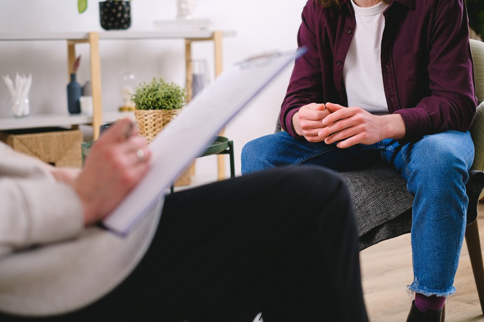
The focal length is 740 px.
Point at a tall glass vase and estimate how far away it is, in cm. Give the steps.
Pixel: (74, 95)
Endpoints: (73, 74), (74, 113)
Size in the image = √((74 − 73)² + (113 − 74)²) = 39 px
Physical size ≈ 15.3 cm
Depth = focal length × physical size ÷ size in the image = 740 × 15.3 ÷ 39 = 290.3 cm
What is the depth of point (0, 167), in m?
1.106
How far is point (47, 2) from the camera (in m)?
2.964
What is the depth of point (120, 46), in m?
3.154
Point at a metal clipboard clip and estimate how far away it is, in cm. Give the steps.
Pixel: (258, 60)
Endpoints: (235, 65), (281, 53)
Size in the image = √((281 − 235)² + (65 − 53)²) = 48 px
Physical size ≈ 7.7 cm
Depth = focal length × physical size ÷ size in the image = 740 × 7.7 ÷ 48 = 118.7 cm
